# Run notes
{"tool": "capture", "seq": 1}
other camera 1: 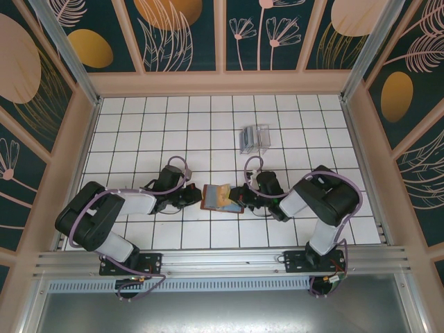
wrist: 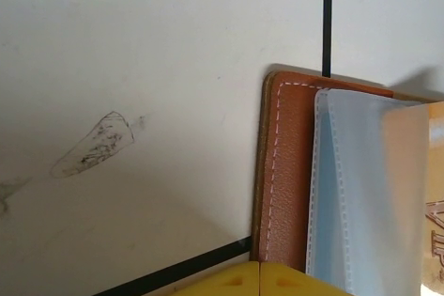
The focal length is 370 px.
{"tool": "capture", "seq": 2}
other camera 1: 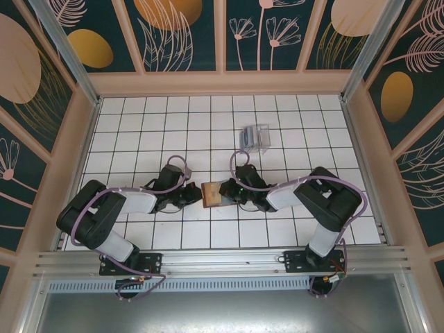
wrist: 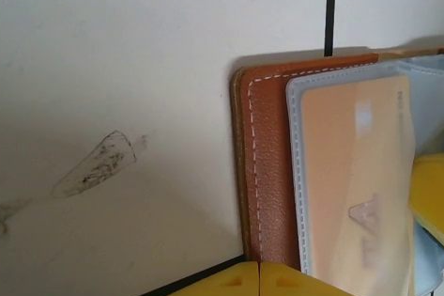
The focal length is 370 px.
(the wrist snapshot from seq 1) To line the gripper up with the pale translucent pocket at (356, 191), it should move 3 centimetres to the right and 2 centimetres up.
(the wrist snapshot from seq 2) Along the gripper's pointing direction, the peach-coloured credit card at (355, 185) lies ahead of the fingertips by 2 centimetres.
